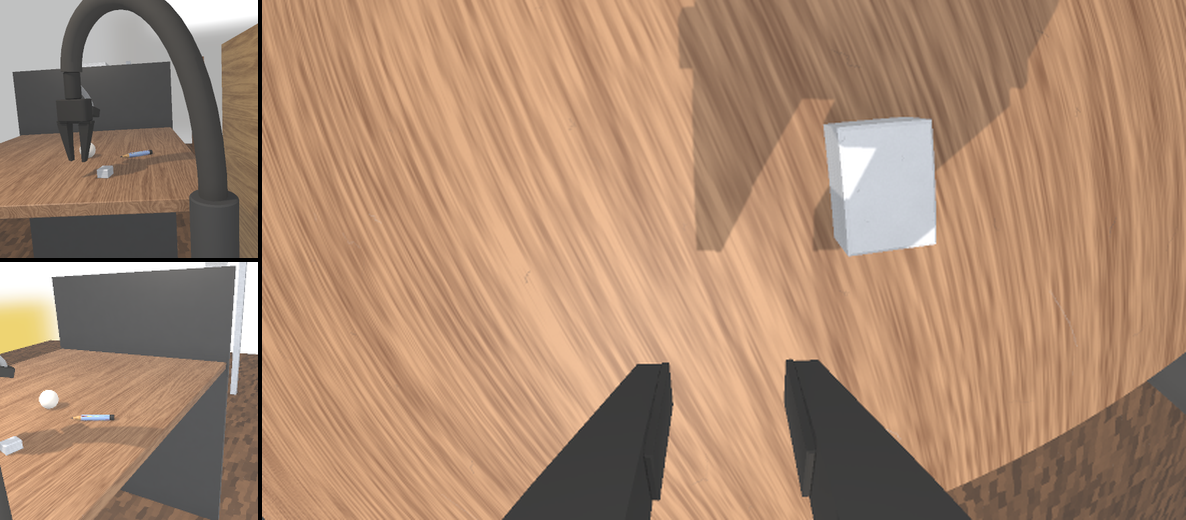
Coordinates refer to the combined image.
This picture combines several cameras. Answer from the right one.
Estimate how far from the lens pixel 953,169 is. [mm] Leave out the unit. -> 158
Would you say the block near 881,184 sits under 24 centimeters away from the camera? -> Yes.
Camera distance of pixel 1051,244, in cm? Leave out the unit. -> 16.7
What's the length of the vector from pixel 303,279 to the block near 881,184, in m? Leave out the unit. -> 0.276
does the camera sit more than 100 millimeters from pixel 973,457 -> Yes.
